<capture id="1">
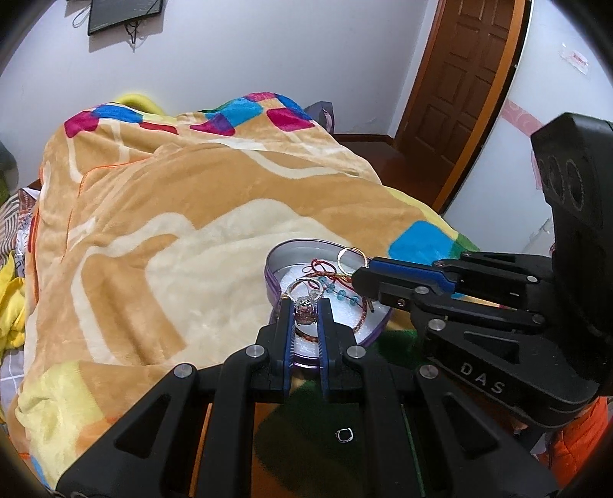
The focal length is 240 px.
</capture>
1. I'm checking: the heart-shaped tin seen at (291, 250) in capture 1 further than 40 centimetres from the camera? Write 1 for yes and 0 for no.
0
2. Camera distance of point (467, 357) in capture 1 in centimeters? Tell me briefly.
Roughly 6.1 centimetres.
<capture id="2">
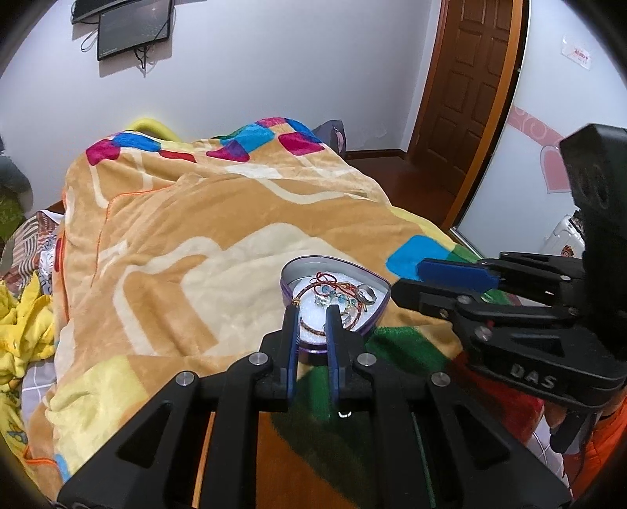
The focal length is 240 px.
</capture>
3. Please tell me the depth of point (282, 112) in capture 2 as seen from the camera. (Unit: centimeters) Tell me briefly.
Roughly 133.2 centimetres.
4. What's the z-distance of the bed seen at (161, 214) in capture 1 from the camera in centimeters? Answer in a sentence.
The bed seen at (161, 214) in capture 1 sits about 19.9 centimetres away.
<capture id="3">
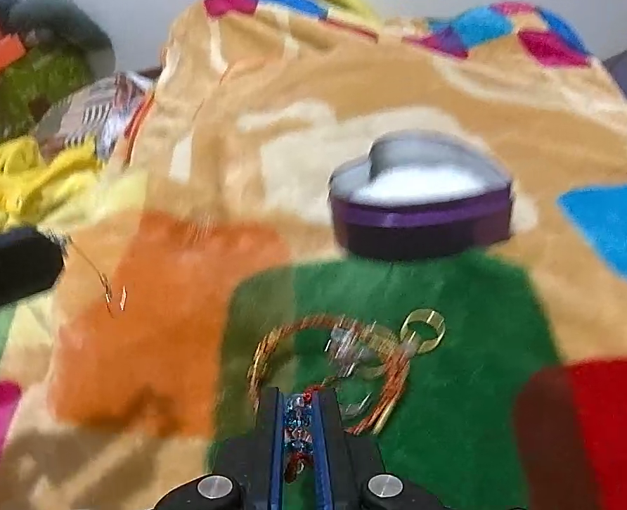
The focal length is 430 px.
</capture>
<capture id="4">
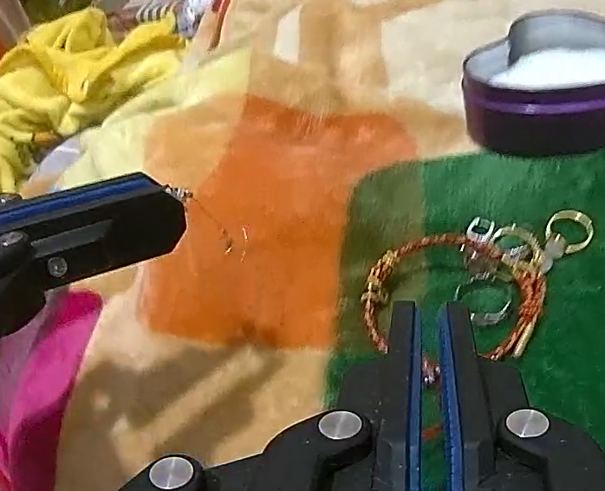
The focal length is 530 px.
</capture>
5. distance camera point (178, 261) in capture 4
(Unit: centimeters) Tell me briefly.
Close to 22.1 centimetres.
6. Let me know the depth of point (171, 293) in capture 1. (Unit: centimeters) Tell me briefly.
Maybe 15.9 centimetres.
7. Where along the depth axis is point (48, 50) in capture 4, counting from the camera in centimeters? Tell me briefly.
About 63.0 centimetres from the camera.
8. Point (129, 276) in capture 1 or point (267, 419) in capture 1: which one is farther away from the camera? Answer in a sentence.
That's point (129, 276) in capture 1.
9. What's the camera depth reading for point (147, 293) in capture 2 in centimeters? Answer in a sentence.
It's about 19.9 centimetres away.
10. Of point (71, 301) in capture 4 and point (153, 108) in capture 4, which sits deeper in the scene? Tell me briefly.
Probably point (153, 108) in capture 4.
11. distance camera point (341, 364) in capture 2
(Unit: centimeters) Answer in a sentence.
It's about 7.8 centimetres away.
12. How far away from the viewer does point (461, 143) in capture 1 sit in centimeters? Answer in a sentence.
It's about 135.5 centimetres away.
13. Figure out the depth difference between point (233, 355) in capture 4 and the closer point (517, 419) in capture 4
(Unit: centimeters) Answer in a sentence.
Point (233, 355) in capture 4 is farther by 11.6 centimetres.
